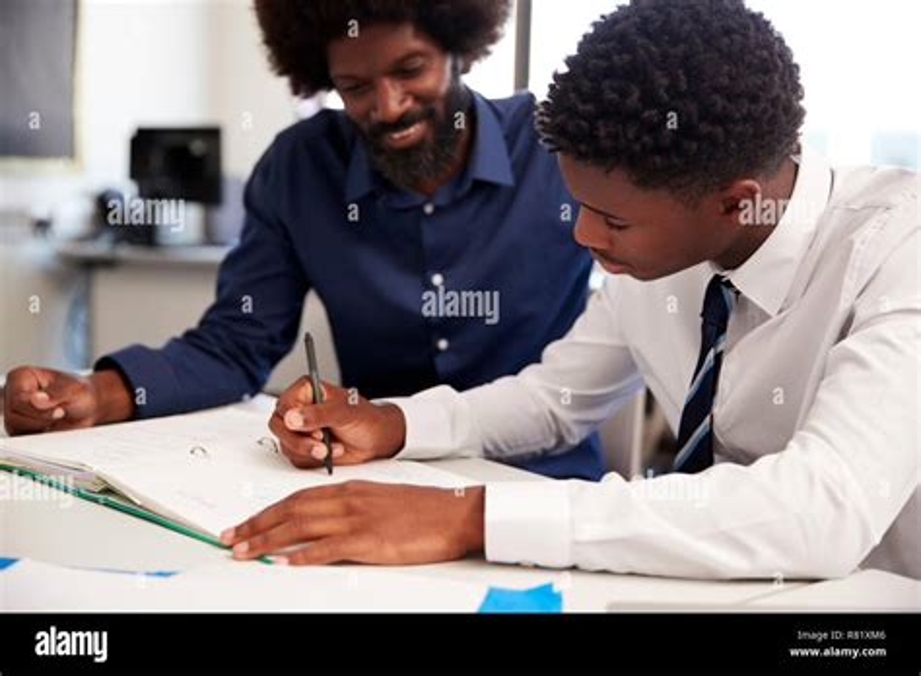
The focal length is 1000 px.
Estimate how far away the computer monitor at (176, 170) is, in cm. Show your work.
Edge pixels: (129, 166), (221, 166)
True size: about 32.9 cm
Size in the image = 221 - 129 = 92 px
Depth = focal length * true size / size in the image = 1000 * 32.9 / 92 = 357.6 cm
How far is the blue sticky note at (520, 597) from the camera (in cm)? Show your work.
Edge pixels: (483, 598), (562, 598)
True size: about 5.9 cm
Size in the image = 562 - 483 = 79 px
Depth = focal length * true size / size in the image = 1000 * 5.9 / 79 = 74.7 cm
